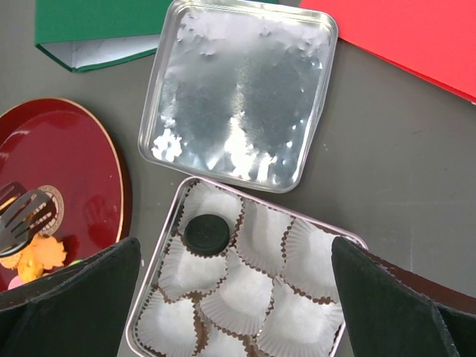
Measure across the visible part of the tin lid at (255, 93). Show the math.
True size ≈ 19.0 cm
Opposite edges: (152, 71), (322, 108)
Size in pixels = √((322 − 152)² + (108 − 71)²) = 174 px
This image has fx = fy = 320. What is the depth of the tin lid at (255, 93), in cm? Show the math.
Distance from the camera = focal length × true size ÷ size in pixels = 320 × 19.0 ÷ 174 = 34.9 cm
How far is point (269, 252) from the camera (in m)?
0.308
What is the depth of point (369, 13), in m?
0.305
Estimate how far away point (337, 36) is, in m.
0.312
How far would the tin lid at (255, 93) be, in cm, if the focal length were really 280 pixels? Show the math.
Distance from the camera = focal length × true size ÷ size in pixels = 280 × 19.0 ÷ 174 = 30.6 cm
